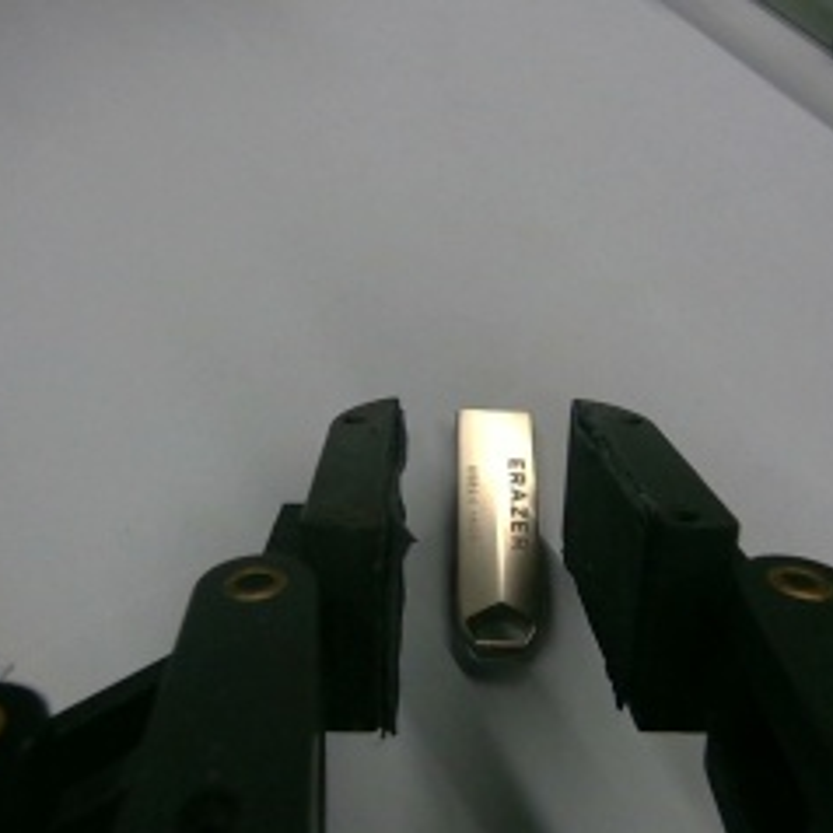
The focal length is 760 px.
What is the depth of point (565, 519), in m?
0.108
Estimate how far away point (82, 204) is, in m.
0.150
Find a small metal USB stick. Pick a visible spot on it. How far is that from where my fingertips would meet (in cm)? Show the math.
Where the fingertips would meet: at (482, 463), depth ≈ 11.2 cm
Small metal USB stick: at (505, 533), depth ≈ 11.0 cm
Ahead = object depth − fingertip depth = 11.0 − 11.2 = -0.2 cm
Right of the fingertips ≈ 0.3 cm
Down from the fingertips ≈ 1.0 cm
Distance = √(ahead² + right² + down²) = √((-0.2)² + 0.3² + 1.0²) = 1.1 cm
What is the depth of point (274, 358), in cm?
13.2
